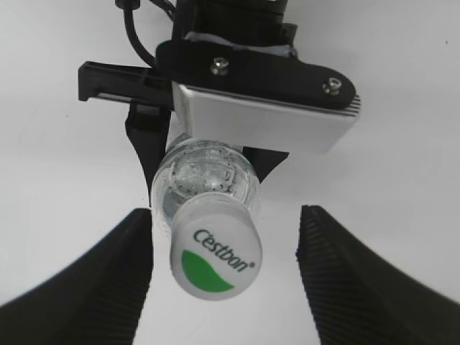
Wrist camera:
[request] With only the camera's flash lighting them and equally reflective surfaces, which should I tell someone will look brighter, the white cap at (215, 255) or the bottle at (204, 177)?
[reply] the white cap
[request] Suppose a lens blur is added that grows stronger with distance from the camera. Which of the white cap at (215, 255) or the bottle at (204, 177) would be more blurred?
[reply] the bottle
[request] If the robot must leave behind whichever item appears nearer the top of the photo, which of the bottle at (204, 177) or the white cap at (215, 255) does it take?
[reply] the white cap
